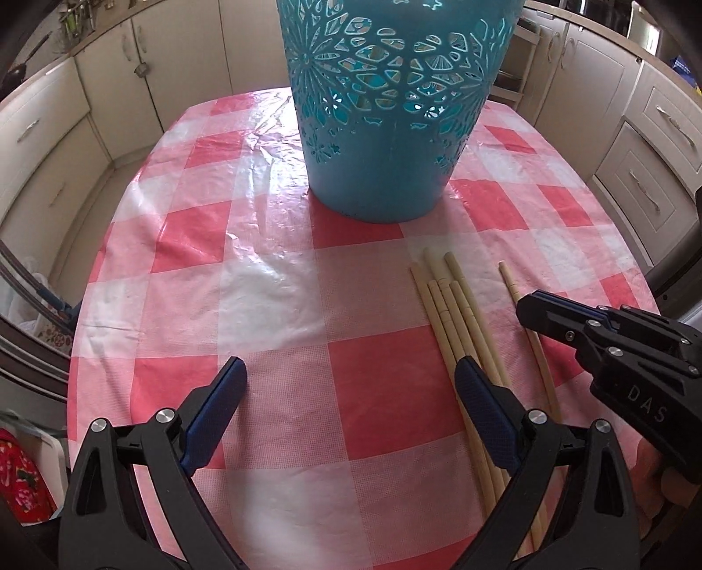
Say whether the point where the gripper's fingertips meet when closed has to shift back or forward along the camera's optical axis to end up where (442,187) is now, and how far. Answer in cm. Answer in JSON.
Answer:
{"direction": "forward", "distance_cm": 2.9}

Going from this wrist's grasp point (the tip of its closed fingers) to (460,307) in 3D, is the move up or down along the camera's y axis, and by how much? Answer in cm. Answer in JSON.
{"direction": "up", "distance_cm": 2.3}

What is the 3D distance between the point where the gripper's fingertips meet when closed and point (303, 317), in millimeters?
29

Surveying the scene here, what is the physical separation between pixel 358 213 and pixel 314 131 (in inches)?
2.29

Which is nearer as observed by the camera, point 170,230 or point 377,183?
point 377,183

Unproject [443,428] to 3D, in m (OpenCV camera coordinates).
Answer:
(0.044, 0.066, 0.106)

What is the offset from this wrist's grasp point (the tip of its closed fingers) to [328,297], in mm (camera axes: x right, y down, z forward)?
(-10, -28, 9)

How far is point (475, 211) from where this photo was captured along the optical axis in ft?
0.586

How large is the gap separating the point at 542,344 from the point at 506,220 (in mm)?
98

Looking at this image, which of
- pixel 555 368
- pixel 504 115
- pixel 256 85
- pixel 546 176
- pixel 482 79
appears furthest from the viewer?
pixel 256 85

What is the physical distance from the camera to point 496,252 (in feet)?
0.521

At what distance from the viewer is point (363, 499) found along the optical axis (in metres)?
0.089

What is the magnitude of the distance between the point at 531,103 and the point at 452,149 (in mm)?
1059

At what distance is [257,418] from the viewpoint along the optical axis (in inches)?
4.17

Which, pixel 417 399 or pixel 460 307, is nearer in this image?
pixel 417 399

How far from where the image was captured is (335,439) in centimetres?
10.4

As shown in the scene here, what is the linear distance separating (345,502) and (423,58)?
0.182 m

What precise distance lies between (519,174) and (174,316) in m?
0.308

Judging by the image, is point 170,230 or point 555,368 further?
point 170,230

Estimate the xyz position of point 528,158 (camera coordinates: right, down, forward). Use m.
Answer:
(0.205, -0.144, 0.233)

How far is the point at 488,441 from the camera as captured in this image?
0.073m

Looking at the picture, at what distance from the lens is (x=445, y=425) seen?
0.107 metres

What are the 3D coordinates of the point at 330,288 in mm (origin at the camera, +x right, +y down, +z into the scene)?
(-10, 2, 143)

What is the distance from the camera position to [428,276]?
147 mm

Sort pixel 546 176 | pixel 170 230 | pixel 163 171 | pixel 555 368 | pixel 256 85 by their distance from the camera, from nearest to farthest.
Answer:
pixel 555 368, pixel 170 230, pixel 163 171, pixel 546 176, pixel 256 85

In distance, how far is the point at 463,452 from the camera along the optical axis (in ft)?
0.326

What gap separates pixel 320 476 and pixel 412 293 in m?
0.102
